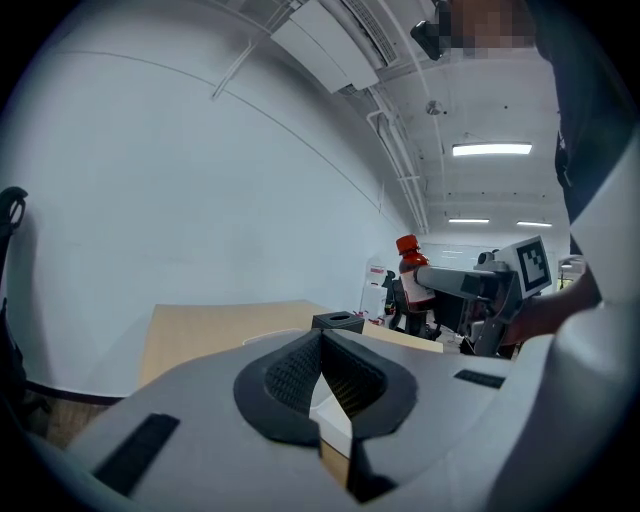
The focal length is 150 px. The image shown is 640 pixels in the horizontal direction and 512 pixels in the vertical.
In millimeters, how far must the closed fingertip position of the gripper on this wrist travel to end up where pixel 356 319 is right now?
580

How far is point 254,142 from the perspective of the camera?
33.57 inches

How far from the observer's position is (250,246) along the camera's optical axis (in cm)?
92.9

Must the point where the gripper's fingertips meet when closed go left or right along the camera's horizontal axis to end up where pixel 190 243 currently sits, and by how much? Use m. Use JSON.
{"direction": "left", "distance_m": 0.714}

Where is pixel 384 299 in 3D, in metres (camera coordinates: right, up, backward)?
(0.932, -0.666, -2.086)

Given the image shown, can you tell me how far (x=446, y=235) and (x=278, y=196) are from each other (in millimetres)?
5367

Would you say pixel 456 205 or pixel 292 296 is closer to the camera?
pixel 292 296

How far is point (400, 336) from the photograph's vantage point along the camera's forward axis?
681mm

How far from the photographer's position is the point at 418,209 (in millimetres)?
3241

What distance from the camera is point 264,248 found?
1.005m

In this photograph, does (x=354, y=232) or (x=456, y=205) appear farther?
(x=456, y=205)

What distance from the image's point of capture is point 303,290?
1.297 m

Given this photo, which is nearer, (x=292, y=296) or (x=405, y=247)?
(x=405, y=247)

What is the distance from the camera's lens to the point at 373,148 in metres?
2.200

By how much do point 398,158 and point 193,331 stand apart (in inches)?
109.54

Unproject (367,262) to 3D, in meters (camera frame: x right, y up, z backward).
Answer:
(0.687, -0.120, -2.191)

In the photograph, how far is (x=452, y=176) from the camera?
2.788 m

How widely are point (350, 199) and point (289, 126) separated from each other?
103.4 centimetres

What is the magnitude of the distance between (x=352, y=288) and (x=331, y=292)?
441 mm

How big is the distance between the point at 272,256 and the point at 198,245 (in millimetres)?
487

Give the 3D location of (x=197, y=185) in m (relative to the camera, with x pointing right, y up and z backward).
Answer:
(-0.685, 0.383, -0.655)

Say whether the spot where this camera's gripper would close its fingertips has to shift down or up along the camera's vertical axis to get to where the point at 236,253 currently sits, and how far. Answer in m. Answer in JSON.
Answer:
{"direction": "up", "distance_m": 0.059}

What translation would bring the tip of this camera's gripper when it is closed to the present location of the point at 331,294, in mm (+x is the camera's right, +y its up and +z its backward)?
(102, -382, -1494)

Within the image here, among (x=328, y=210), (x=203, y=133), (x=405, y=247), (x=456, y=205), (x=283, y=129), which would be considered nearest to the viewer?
(x=405, y=247)

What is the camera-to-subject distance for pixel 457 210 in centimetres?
372.8

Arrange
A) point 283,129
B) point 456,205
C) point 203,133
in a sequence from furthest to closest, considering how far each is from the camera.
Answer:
point 456,205
point 283,129
point 203,133

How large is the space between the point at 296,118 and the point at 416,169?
2232mm
